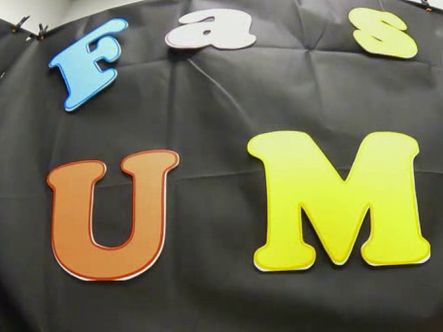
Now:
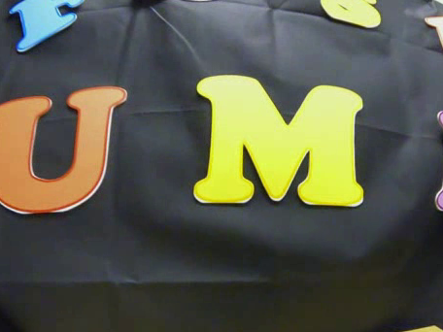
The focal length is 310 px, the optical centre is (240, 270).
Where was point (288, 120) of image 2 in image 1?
[344, 176]
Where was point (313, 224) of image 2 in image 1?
[379, 286]
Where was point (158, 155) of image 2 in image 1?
[215, 221]
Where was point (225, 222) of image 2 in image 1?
[288, 289]
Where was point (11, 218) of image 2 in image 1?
[74, 284]
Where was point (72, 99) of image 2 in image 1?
[125, 164]
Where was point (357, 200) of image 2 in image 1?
[425, 256]
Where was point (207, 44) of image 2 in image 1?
[251, 97]
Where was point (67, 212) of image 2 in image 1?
[129, 280]
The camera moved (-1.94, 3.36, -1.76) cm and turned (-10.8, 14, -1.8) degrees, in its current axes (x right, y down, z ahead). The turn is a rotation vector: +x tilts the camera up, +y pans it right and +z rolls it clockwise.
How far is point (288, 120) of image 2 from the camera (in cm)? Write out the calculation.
Same point in image 1: (344, 176)
Lens distortion: too large to triangulate
Estimated depth ~ 53.2 cm
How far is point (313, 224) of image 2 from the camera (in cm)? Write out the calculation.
Same point in image 1: (379, 286)
Lens distortion: too large to triangulate
Estimated depth ~ 57.6 cm
